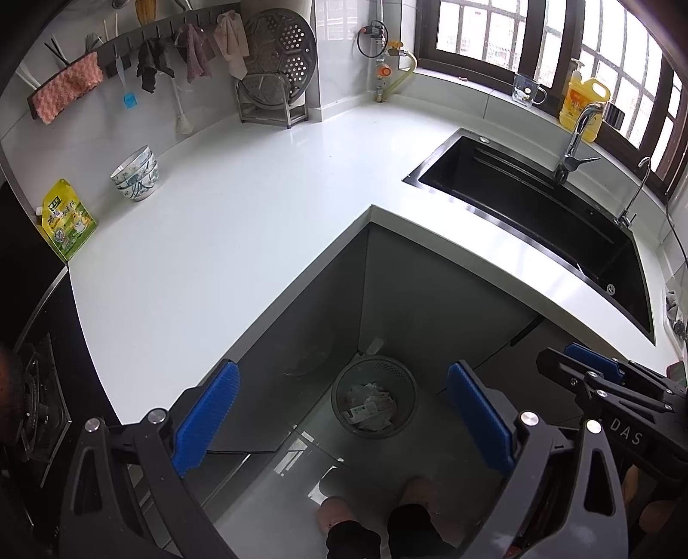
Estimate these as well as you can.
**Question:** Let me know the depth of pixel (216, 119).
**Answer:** 59.9 centimeters.

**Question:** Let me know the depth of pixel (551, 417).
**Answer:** 49.8 centimeters.

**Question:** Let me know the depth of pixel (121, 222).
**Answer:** 41.8 centimeters.

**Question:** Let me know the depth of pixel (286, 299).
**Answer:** 33.0 centimeters.

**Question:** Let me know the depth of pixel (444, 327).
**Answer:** 55.0 centimeters.

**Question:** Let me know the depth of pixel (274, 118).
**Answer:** 60.5 centimeters.

